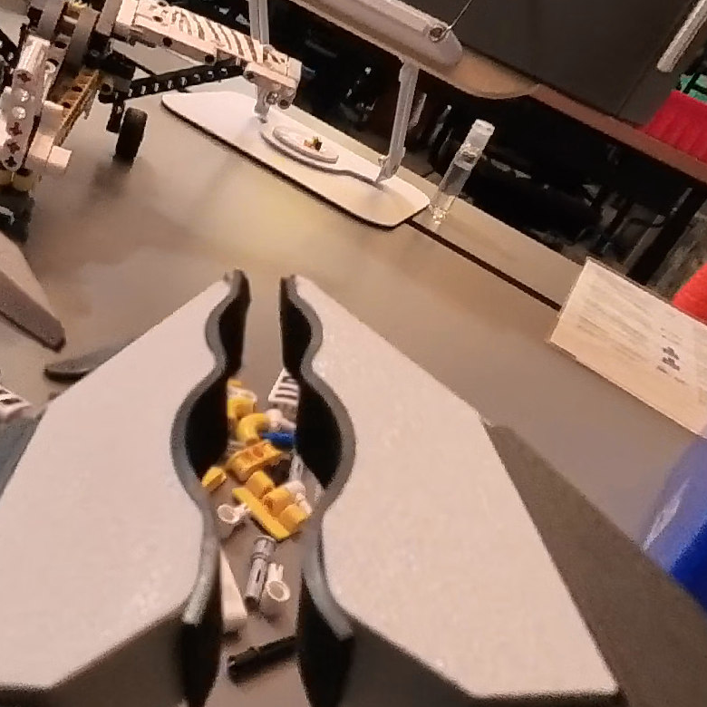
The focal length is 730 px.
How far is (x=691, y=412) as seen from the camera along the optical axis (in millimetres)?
525

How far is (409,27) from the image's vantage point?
48.2 cm

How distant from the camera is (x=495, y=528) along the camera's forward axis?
3.24 inches

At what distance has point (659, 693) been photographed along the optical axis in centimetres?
6.8

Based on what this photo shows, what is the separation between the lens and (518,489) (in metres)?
0.09
